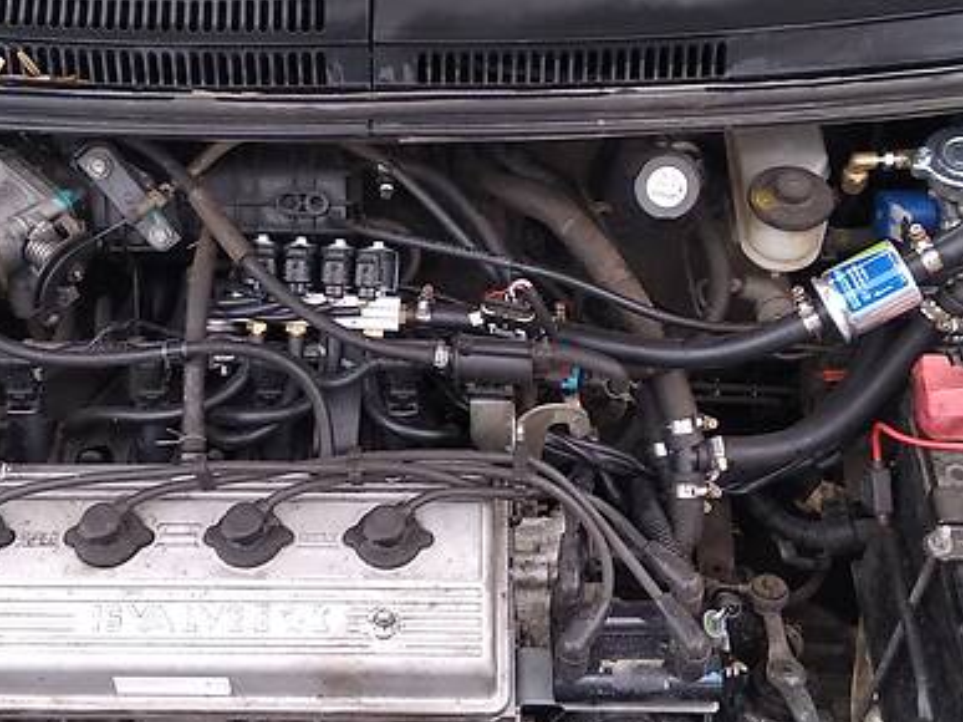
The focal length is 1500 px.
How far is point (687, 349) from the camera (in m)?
0.985
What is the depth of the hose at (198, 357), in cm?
100.6
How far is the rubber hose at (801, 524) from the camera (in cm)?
105.0
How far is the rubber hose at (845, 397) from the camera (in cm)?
100.0
